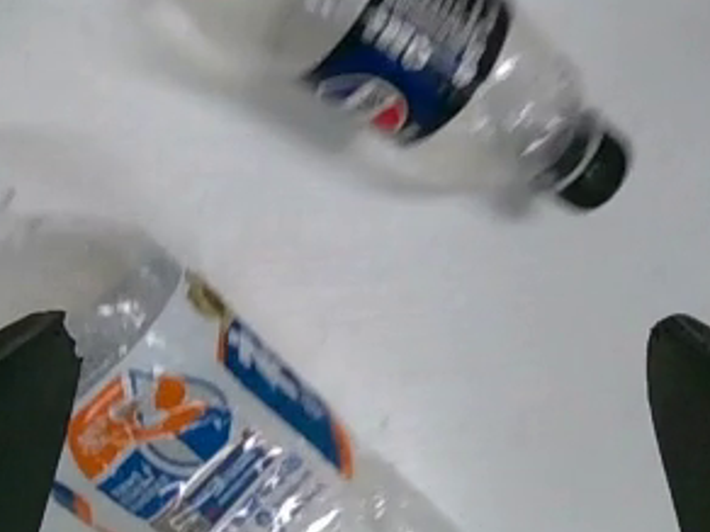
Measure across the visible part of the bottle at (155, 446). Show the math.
Real size ≈ 6.3 cm
Edge pixels: (83, 521), (261, 339)
Size in pixels = √((261 - 83)² + (521 - 339)²) = 255 px
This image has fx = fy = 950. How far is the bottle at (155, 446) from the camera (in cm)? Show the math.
Depth = focal length × real size / size in pixels = 950 × 6.3 / 255 = 23.5 cm
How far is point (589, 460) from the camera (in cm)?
36.3
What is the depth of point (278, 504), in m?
0.244
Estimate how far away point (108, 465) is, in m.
0.227
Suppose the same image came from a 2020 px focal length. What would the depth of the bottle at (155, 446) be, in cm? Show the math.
Depth = focal length × real size / size in pixels = 2020 × 6.3 / 255 = 49.9 cm
